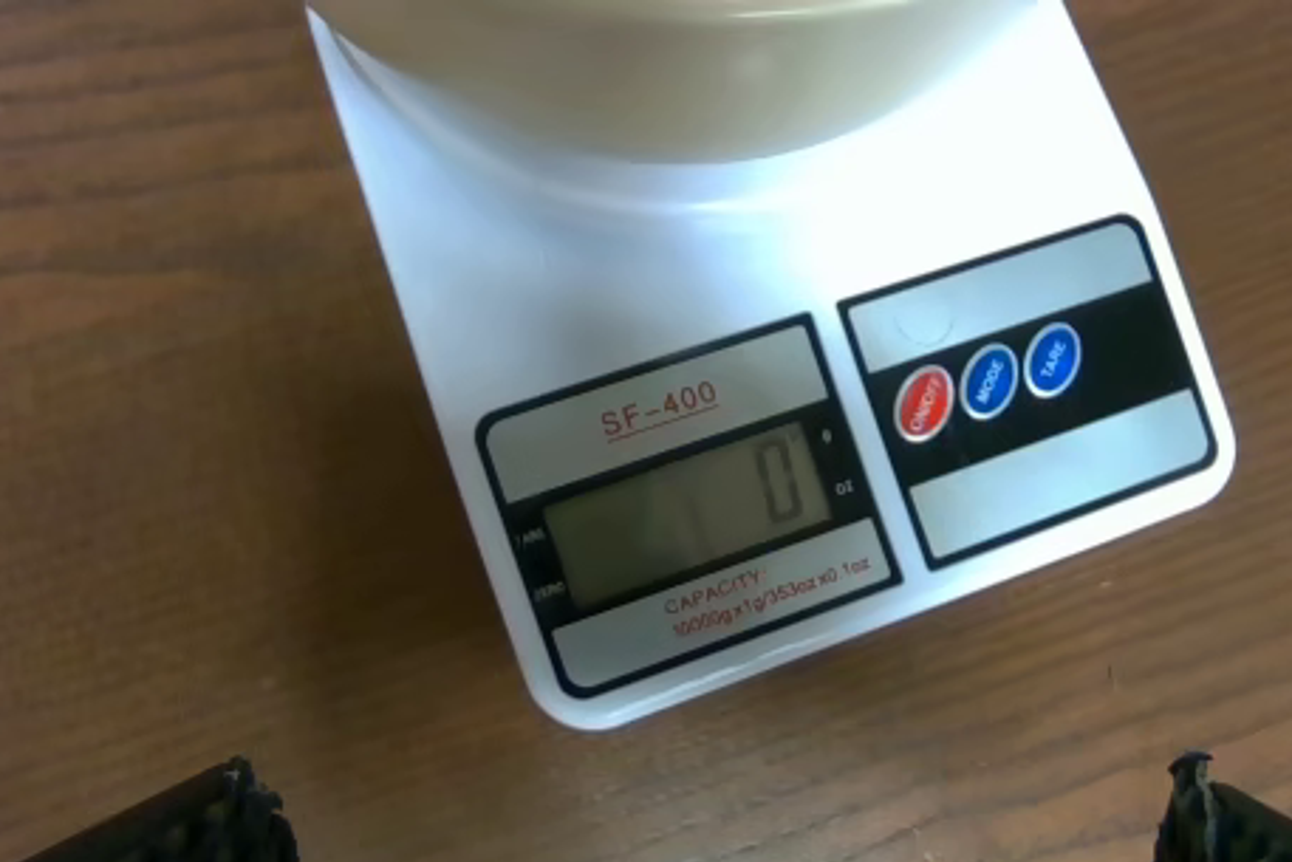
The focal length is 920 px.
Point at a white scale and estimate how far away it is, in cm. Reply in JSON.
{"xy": [818, 371], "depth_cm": 17.7}
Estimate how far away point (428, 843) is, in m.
0.174
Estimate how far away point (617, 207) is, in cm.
17.5
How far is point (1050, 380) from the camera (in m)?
0.183
